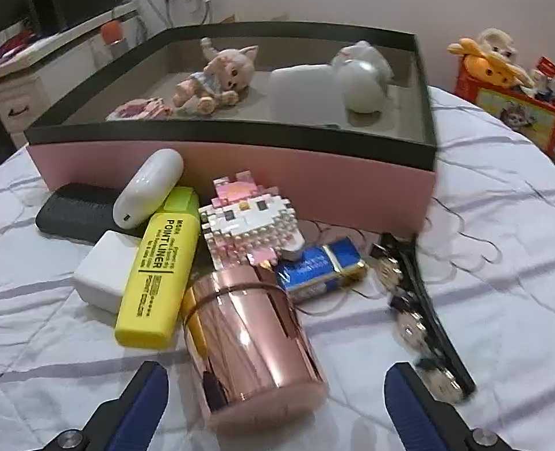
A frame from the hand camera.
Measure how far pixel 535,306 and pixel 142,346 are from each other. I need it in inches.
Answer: 7.6 inches.
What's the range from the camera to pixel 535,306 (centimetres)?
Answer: 15.1 centimetres.
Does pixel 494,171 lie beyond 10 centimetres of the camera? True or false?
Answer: True.
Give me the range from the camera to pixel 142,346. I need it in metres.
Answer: 0.116 metres.
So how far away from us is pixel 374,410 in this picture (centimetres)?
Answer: 12.4 centimetres.
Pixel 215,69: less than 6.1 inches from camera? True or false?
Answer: False.
